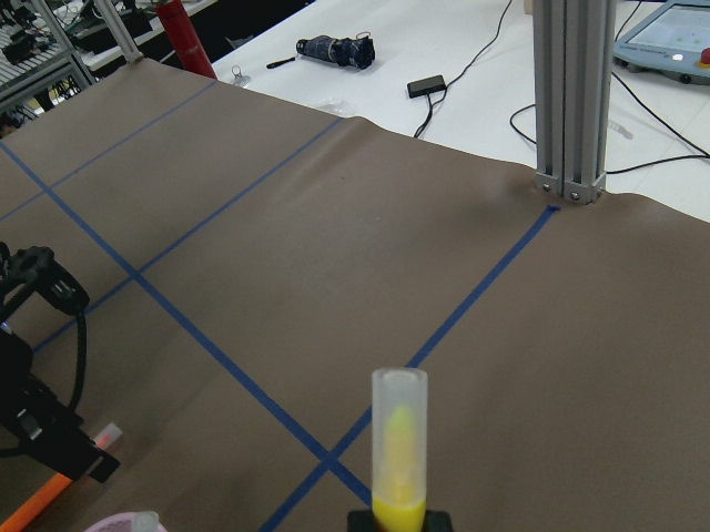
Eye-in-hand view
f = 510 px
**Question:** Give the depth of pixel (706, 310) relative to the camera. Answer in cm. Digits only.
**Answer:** 43.0

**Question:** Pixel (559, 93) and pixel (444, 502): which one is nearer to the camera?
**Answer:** pixel (444, 502)

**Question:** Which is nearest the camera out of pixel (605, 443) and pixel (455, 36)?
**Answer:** pixel (605, 443)

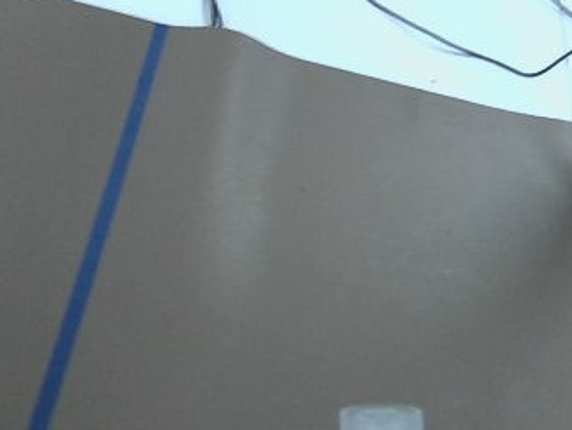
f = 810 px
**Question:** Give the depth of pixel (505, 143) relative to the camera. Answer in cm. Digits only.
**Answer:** 58.1

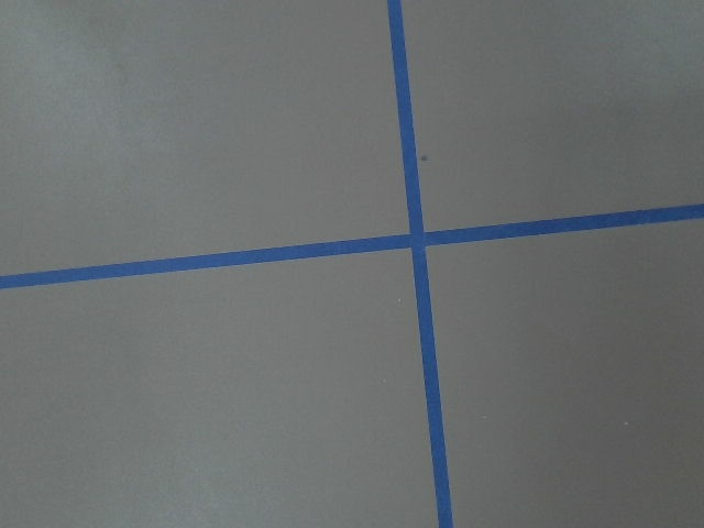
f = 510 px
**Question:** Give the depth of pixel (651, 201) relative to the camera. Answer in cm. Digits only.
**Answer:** 35.9

